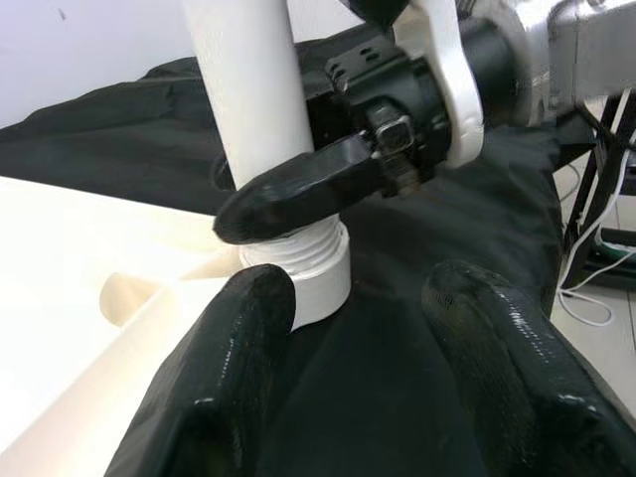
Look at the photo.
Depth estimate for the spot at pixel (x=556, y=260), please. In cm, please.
27.0 cm
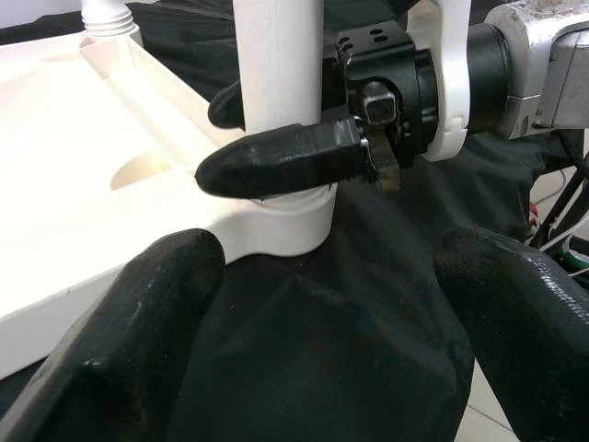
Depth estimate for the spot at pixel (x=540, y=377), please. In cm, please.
6.3 cm
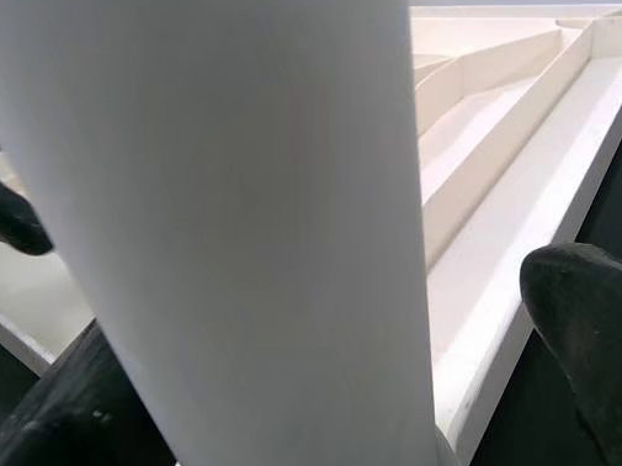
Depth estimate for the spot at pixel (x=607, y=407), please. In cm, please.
7.1 cm
